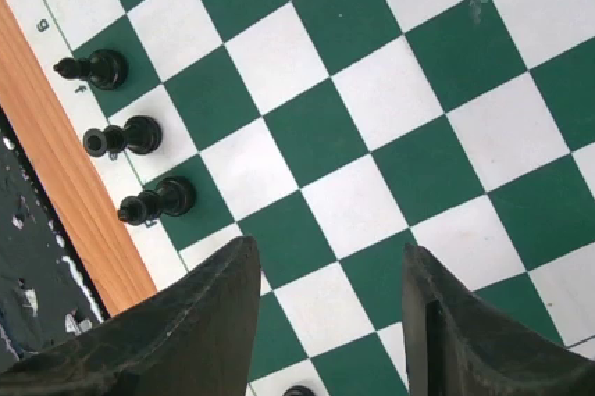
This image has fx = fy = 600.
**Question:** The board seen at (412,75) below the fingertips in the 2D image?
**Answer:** no

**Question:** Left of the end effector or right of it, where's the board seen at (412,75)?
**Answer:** right

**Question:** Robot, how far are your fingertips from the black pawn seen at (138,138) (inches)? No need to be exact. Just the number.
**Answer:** 6

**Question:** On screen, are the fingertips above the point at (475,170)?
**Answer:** no

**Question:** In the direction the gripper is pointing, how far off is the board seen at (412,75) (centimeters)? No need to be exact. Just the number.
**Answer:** 11

